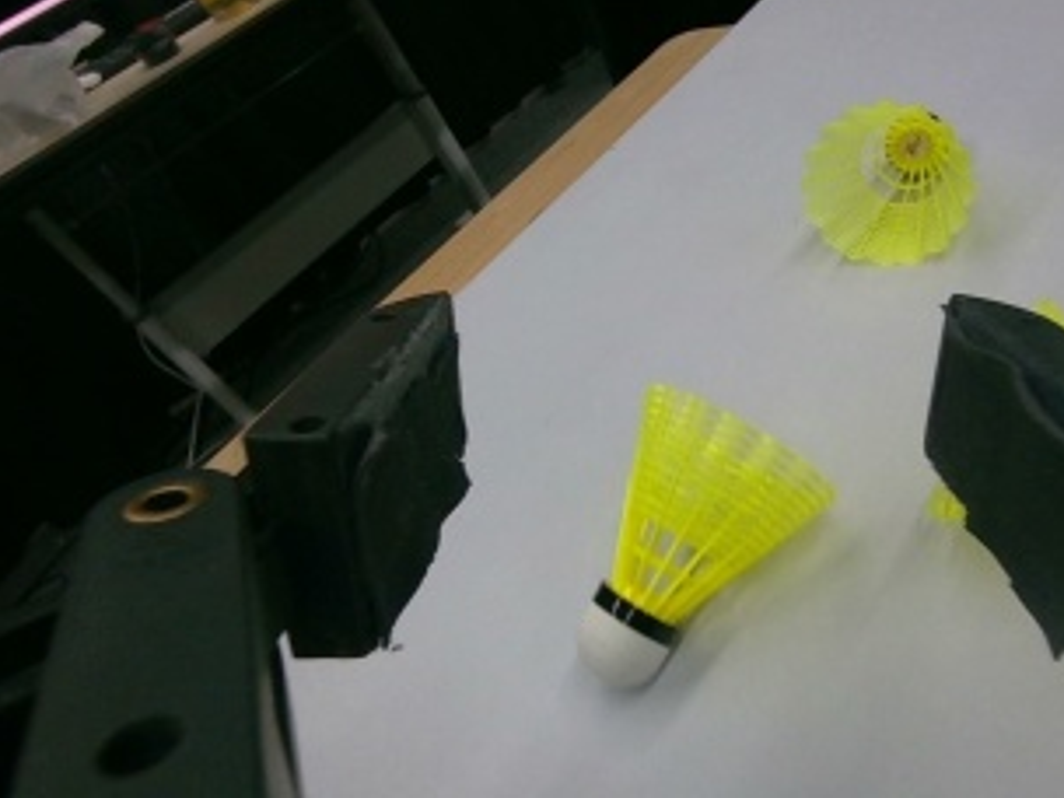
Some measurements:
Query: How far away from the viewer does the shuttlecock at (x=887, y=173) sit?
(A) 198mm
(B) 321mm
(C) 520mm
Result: (B)
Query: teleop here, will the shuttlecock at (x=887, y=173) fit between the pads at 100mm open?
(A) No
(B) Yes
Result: (B)
